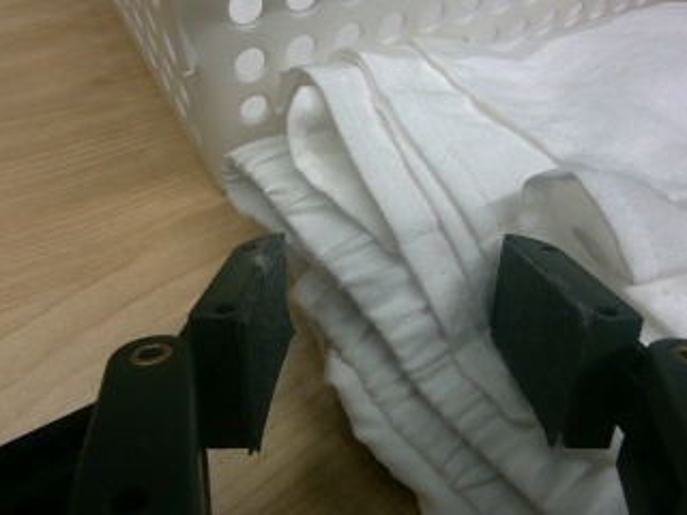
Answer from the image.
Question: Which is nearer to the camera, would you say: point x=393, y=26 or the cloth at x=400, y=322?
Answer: the cloth at x=400, y=322

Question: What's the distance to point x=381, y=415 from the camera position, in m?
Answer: 0.099 m

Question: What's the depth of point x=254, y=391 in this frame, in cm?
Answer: 7.7 cm

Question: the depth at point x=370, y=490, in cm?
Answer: 10.9 cm

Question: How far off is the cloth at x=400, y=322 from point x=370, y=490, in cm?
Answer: 4.3 cm

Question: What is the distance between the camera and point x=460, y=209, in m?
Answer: 0.105 m

